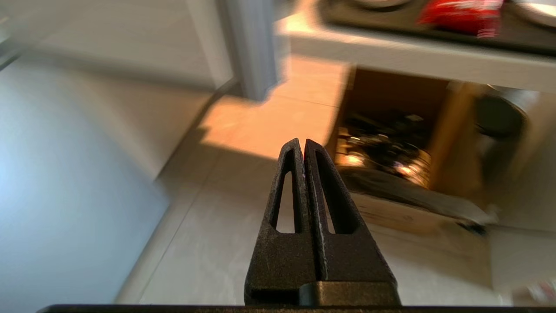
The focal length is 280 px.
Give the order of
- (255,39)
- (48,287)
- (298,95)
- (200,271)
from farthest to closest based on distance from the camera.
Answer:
(298,95) → (200,271) → (48,287) → (255,39)

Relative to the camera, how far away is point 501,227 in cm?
98.5

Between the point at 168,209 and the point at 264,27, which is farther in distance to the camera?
the point at 168,209

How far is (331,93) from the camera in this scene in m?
1.430

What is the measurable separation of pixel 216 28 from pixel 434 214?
739mm

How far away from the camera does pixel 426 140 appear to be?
1143mm

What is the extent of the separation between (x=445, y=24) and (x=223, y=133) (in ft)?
3.618

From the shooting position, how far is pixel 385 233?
105.5 cm

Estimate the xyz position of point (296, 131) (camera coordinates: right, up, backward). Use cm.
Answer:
(8.3, 12.7, -131.6)

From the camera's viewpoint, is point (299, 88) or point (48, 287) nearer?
point (48, 287)

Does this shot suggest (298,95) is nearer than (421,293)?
No

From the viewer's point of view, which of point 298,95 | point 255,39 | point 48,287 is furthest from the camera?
point 298,95

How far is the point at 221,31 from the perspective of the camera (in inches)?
12.22

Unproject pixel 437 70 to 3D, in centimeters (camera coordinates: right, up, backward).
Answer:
(21.7, 12.1, -37.8)

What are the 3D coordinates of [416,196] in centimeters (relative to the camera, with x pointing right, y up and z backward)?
(37.1, -10.1, -74.7)

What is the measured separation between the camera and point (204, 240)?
1.078 metres

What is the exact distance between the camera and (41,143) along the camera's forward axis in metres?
0.636

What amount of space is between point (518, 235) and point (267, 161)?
0.931m

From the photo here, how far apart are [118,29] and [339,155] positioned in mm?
937

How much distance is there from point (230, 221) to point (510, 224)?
0.993 metres

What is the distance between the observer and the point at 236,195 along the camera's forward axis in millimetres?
1167

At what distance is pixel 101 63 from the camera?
1.374 feet

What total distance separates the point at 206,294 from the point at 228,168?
50.4 cm
